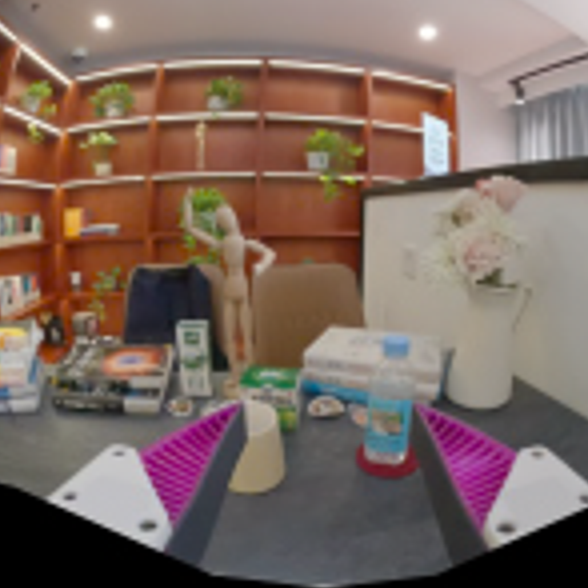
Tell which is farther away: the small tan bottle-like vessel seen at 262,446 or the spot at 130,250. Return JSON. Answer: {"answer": "spot at 130,250"}
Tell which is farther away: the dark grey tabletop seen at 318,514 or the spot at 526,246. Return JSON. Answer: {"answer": "spot at 526,246"}
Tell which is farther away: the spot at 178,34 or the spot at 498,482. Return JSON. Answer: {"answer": "spot at 178,34"}
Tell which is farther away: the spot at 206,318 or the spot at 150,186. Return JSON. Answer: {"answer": "spot at 150,186"}
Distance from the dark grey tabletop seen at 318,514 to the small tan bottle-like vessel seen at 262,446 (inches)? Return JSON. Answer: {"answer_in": 3.9}
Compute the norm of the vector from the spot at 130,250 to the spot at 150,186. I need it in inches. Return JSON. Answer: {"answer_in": 21.5}
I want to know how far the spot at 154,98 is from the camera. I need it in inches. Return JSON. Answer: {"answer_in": 80.6}
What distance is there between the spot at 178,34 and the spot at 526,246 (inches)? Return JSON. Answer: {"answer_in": 99.8}
